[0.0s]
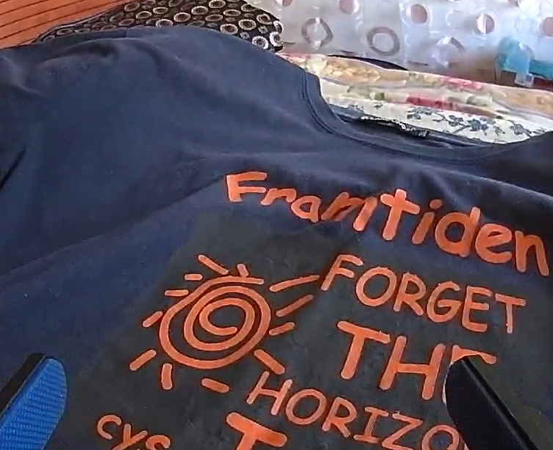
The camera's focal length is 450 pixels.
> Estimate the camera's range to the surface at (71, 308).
~221 mm.
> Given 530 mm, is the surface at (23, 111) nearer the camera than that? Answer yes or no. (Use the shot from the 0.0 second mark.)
Yes.
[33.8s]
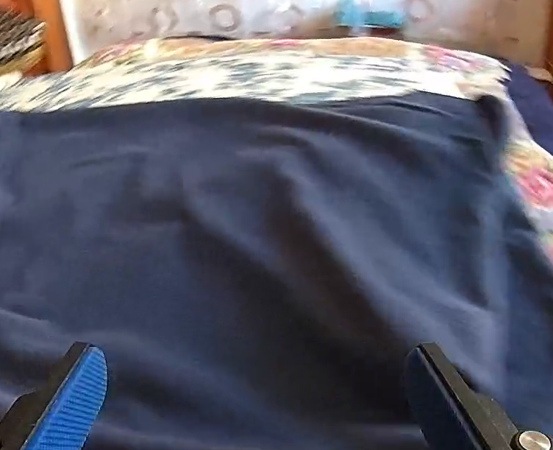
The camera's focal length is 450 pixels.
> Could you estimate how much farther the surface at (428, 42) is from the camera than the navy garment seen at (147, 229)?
~1634 mm.
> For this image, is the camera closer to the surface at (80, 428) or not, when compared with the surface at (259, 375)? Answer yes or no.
Yes.
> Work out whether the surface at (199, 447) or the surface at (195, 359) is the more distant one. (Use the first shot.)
The surface at (195, 359).
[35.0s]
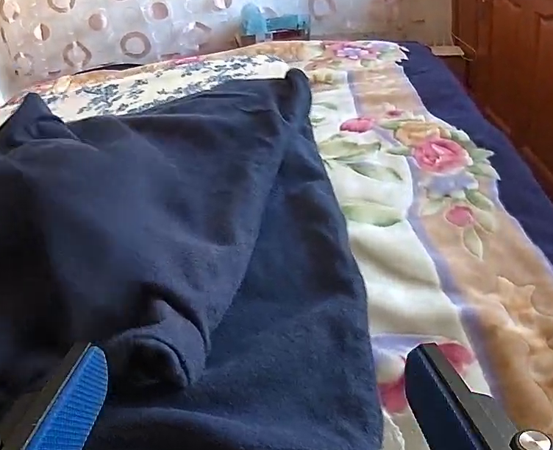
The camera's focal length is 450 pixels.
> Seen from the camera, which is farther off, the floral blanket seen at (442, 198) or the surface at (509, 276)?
The floral blanket seen at (442, 198).
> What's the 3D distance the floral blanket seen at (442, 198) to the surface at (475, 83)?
~1375 mm.
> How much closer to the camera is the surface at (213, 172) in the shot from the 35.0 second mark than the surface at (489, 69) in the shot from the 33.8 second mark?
962 mm.
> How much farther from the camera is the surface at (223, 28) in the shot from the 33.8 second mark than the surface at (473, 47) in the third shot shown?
322 mm.
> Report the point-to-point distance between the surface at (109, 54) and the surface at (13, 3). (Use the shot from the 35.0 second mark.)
~613 mm.
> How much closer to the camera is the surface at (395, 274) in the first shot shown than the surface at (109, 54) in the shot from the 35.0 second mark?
1815 mm.
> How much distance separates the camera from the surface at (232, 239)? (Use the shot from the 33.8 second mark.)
~187 mm.
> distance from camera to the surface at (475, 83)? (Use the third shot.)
~1732 mm.
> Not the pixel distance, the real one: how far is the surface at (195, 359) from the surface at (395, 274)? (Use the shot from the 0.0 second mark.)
~111 mm.
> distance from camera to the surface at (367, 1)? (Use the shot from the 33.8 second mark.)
~1818 mm.
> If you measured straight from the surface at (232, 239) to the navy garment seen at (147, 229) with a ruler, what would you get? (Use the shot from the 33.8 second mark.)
~42 mm.
